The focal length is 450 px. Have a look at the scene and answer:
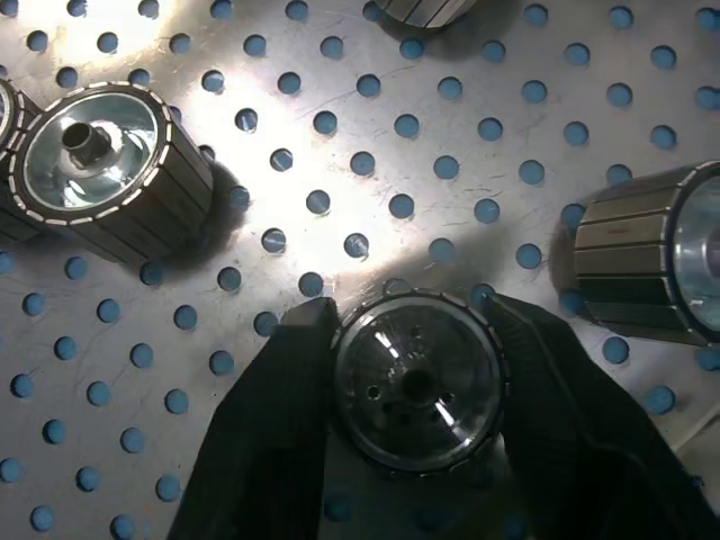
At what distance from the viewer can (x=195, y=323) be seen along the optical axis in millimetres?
112

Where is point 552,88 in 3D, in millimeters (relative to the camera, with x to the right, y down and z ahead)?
(50, -48, 113)

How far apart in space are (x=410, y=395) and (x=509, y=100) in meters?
0.079

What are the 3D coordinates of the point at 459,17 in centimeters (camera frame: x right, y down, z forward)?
(2.7, -7.0, 11.8)

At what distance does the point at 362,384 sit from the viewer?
3.55 inches

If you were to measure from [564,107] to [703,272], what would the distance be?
0.053 m

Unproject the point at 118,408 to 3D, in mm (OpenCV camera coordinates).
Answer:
(-61, 34, 110)

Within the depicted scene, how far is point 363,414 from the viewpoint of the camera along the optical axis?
8.9 centimetres

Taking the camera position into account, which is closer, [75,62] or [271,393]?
[271,393]

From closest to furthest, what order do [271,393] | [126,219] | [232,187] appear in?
[271,393] < [126,219] < [232,187]

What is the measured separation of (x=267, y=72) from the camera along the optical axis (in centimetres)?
11.8

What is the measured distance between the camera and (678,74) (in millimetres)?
113

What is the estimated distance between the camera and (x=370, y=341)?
0.316ft

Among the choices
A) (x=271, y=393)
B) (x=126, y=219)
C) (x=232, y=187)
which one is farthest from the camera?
(x=232, y=187)

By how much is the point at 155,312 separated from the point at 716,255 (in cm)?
12.4

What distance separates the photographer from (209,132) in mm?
118

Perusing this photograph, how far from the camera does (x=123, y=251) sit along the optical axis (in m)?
0.102

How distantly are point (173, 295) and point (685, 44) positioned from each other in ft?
0.485

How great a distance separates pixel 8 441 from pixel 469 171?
0.446 feet

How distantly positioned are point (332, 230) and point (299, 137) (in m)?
0.026

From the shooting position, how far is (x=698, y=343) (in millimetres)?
87
